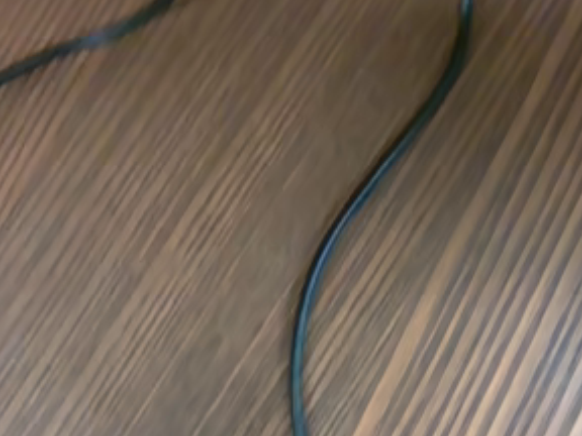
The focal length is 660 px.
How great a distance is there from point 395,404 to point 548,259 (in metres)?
0.06

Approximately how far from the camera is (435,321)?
0.19 metres

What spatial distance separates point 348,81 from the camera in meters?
0.21

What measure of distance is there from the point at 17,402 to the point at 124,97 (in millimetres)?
97

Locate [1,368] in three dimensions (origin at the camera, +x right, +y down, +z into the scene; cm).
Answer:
(-8.5, 4.4, 19.6)

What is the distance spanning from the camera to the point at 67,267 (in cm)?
20.1

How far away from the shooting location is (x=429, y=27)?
208mm

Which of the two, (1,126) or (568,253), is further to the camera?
(1,126)

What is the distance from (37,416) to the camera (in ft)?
0.63

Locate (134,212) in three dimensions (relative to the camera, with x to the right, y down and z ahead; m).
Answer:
(-0.047, -0.001, 0.203)

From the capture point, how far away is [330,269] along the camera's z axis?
19.4cm

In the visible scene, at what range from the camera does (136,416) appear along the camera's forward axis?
18.9 centimetres

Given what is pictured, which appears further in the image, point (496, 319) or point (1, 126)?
point (1, 126)

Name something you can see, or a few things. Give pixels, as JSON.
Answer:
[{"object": "thicker black wire", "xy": [300, 330]}]

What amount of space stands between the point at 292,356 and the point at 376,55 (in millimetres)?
97

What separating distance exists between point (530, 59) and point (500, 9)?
1.9 cm

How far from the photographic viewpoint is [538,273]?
0.19 meters
